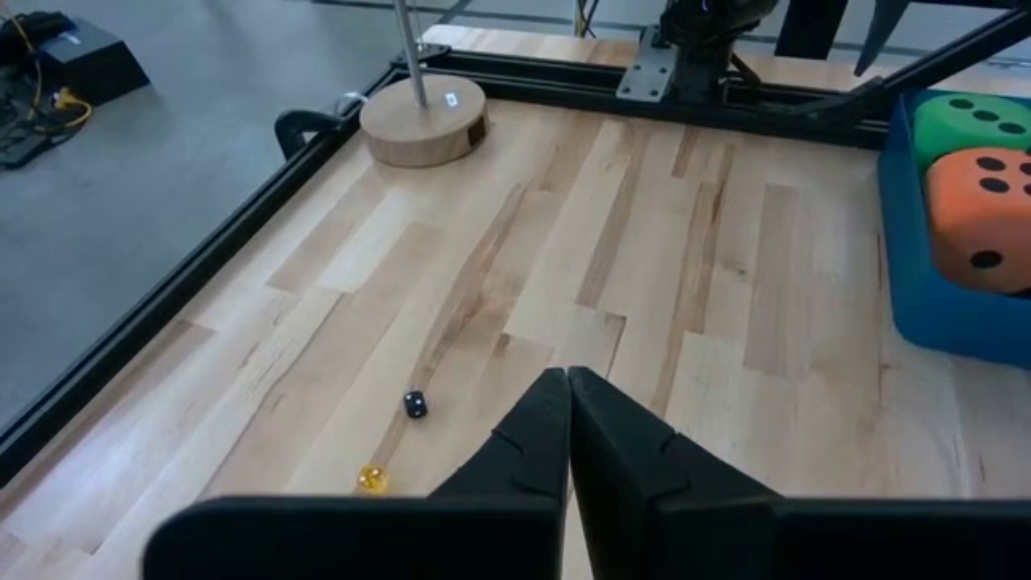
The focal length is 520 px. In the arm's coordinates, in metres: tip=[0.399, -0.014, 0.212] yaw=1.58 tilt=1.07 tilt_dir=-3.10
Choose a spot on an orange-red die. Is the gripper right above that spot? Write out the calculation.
Orange-red die: pixel (978, 218)
Where the gripper would land: below the picture
Error right in the picture ≈ 0.291 m
Error up in the picture ≈ 0.213 m
Picture right, in the arm's axes = (cos(yaw), sin(yaw)) = (cos(1.58), sin(1.58)) = (-0.009, 1.000)
Picture up, in the arm's axes = (-sin(yaw), cos(yaw)) = (-1.000, -0.009)
Move = error right * picture right + error up * picture up = 0.291 * (-0.009, 1.000) + 0.213 * (-1.000, -0.009) = (-0.216, 0.289) m
Goal = tip + move = (0.399, -0.014) + (-0.216, 0.289) = (0.183, 0.275) m
Distance to move = sqrt((-0.216)^2 + 0.289^2) = 0.361 m
Lined up (within 0.02 m)? 0.361 >= 0.02, so no
